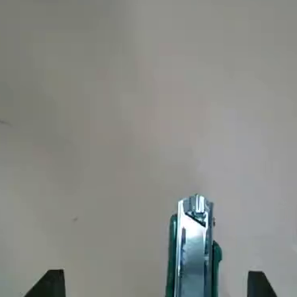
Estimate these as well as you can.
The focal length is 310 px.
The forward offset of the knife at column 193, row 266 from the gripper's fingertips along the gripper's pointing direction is 3.1 centimetres.
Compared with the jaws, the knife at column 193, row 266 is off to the right.
